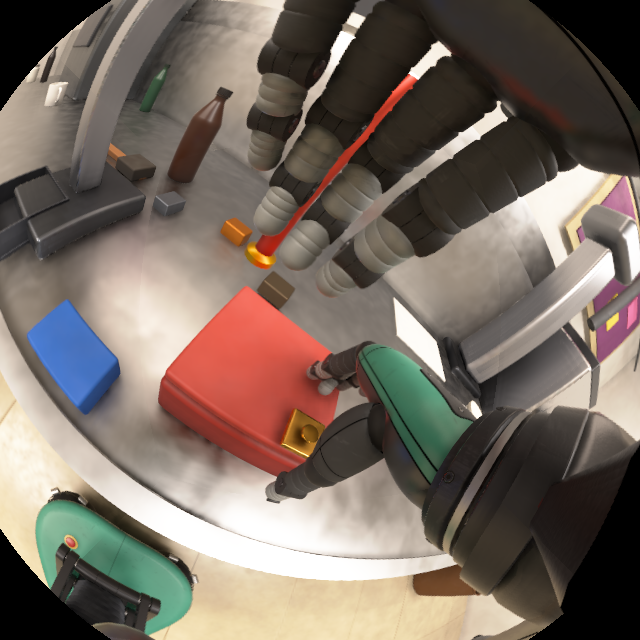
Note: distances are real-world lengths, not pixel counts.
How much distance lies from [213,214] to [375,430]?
0.470 m

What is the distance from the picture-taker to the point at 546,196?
675mm

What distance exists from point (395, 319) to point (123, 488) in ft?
2.278

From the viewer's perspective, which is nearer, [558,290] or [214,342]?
[214,342]

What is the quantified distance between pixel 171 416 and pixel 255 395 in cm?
9.7

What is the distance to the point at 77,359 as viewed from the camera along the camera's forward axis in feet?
0.364

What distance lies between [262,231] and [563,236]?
1.668 metres

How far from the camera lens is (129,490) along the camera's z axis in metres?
0.097

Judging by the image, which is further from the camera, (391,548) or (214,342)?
(391,548)

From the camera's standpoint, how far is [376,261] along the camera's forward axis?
0.064 metres

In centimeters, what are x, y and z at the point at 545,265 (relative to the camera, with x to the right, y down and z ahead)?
(96.7, -23.4, 62.8)

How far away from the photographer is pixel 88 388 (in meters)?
0.109

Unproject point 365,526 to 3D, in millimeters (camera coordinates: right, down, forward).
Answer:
(61, 277, 216)

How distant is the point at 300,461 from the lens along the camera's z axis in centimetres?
16.3

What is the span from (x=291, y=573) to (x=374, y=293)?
0.675 meters

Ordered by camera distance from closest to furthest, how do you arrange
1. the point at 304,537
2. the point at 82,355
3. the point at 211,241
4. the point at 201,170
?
the point at 82,355 < the point at 304,537 < the point at 211,241 < the point at 201,170

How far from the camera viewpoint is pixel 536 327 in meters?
0.584

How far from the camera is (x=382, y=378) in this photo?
10.2 cm

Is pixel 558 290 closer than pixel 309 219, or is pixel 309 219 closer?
pixel 309 219

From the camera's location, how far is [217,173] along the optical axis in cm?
51.3

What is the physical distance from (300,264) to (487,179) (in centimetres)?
6.5

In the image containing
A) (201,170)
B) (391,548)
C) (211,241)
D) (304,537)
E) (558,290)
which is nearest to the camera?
(304,537)

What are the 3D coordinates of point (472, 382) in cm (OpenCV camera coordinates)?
(63.7, 26.1, 79.0)
